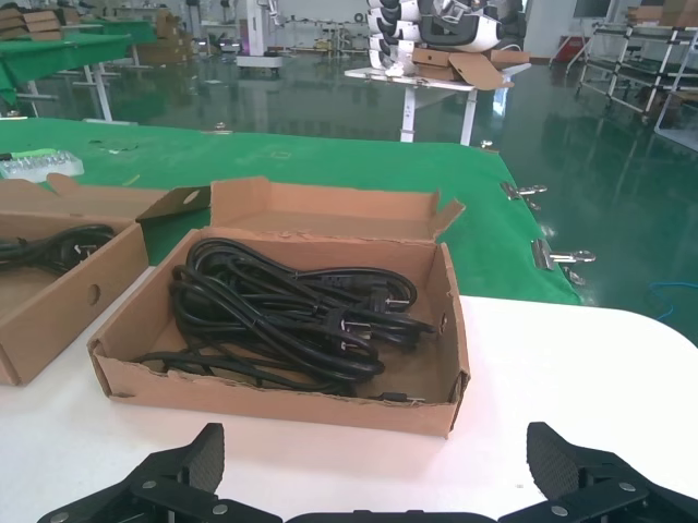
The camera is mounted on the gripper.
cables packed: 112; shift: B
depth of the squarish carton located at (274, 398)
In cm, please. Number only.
26.7

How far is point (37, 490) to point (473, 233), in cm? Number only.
49.3

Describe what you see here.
An open cardboard box full of black cables sits on a white surface, with part of another box to its left. Behind it are a green cloth held by metal clips and a large room with a shiny green floor, tables and shelving. A white and black robot arm stands in the background, and two black gripper fingers show at the bottom.

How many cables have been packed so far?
112 cables

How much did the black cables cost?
The photo can't tell me what they cost.

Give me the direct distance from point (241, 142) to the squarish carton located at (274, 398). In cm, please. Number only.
71.8

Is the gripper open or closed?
It's open.

